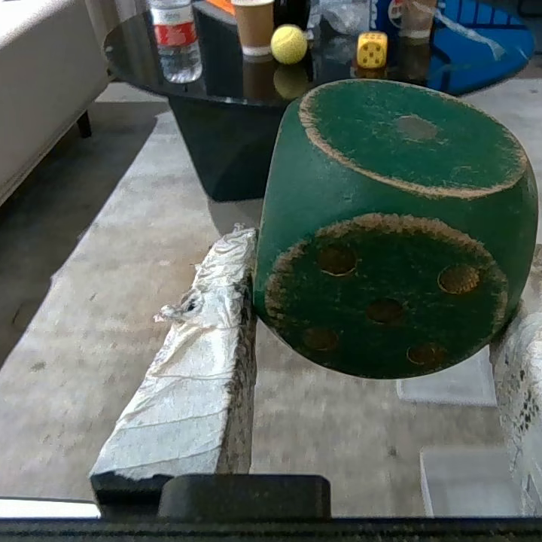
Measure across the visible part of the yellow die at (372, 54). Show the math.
Actual span ≈ 6.2 cm
Opposite edges: (372, 31), (372, 68)
Span in pixels = 68 − 31 = 37 px
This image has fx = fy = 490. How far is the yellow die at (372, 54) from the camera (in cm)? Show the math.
Distance from the camera = focal length × actual span / span in pixels = 490 × 6.2 / 37 = 82.1 cm
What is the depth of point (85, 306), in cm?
103.9
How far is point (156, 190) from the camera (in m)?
1.386
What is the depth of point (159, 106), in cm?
182.6
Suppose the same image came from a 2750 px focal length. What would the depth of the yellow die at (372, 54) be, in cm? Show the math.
Distance from the camera = focal length × actual span / span in pixels = 2750 × 6.2 / 37 = 460.8 cm
